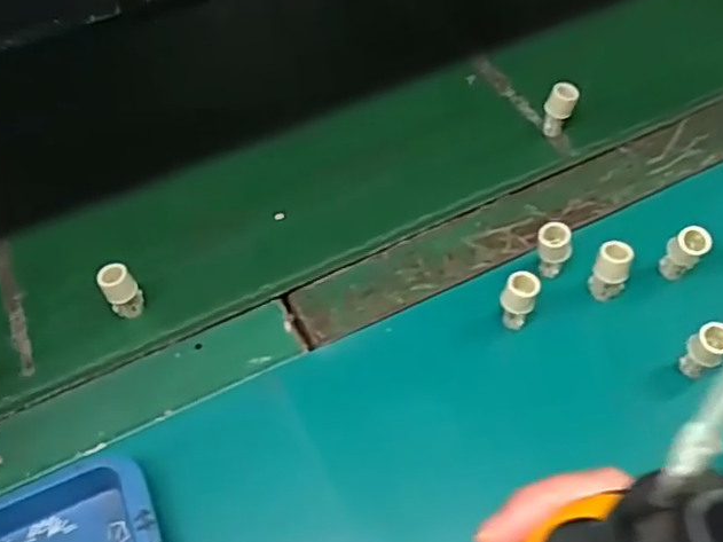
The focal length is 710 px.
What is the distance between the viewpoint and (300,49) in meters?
0.638

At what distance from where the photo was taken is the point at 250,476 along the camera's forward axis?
1.323ft

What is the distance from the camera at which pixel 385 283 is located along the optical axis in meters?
0.477

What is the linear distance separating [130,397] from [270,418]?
92mm

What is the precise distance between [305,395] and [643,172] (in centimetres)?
29.7

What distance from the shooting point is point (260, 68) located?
64.3cm

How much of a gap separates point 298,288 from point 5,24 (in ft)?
1.405

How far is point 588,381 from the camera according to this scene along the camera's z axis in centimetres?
47.1

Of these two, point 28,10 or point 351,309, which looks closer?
point 351,309

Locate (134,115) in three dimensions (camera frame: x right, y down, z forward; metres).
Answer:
(-0.210, -0.144, 0.659)

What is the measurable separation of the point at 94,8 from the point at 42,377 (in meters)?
0.404

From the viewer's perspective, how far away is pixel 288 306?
47.3cm

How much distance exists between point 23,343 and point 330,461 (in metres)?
0.231

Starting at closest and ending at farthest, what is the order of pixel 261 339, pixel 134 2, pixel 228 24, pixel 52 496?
pixel 52 496 → pixel 261 339 → pixel 228 24 → pixel 134 2

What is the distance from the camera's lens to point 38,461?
0.419m

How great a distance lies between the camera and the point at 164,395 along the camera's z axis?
0.440m

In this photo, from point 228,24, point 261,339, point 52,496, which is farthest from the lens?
point 228,24

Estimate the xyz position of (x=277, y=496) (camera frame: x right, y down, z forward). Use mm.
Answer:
(-47, 126, 397)

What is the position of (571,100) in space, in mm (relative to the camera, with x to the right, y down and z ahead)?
(157, -128, 533)

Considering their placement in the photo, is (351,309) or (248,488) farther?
(351,309)

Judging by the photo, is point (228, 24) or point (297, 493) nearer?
point (297, 493)

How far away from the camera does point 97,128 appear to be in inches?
25.68

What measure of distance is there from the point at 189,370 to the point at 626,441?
0.280 m
